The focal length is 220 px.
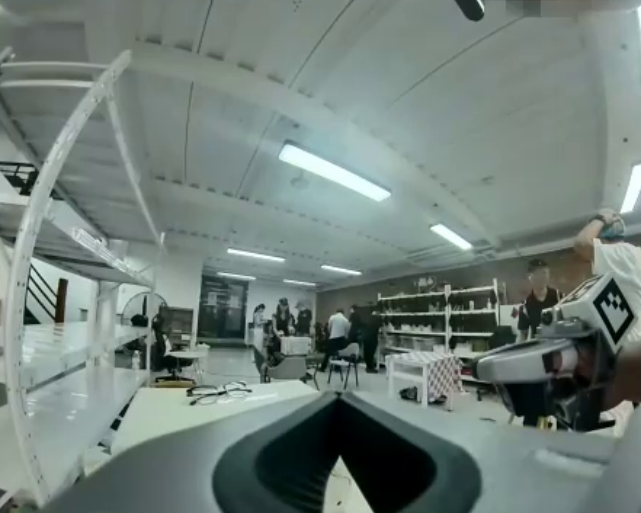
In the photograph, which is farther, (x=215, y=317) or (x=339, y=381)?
(x=215, y=317)

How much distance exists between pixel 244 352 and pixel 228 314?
41.57 inches

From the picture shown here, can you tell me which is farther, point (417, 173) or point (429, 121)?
point (417, 173)

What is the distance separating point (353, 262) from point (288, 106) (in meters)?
4.31

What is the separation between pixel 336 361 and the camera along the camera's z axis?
3.82 m

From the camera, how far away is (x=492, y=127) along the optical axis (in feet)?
5.02

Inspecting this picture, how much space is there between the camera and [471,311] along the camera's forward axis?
135.29 inches

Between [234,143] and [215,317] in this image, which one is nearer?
[234,143]

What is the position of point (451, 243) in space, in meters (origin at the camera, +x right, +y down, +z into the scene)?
(2.642, -0.318, 4.039)

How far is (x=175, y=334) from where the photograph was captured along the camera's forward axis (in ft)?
14.84

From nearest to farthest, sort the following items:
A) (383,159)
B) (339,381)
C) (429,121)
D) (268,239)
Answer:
1. (429,121)
2. (383,159)
3. (339,381)
4. (268,239)

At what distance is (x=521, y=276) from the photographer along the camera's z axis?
10.417 ft

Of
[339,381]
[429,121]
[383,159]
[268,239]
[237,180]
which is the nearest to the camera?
[429,121]

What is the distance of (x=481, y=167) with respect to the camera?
205.4cm

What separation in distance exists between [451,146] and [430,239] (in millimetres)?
2455

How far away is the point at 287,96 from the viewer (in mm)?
1528

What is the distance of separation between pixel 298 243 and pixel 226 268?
6.470ft

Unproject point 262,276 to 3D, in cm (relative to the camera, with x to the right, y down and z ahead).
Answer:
(-142.6, 48.4, 528.2)

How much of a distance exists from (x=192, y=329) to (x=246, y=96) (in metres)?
5.26

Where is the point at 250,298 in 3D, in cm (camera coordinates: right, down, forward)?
(-171.6, 100.9, 519.0)

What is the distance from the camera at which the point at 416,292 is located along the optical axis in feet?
15.31

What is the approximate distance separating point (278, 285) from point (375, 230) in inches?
109.94

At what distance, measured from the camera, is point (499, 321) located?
2.96 metres
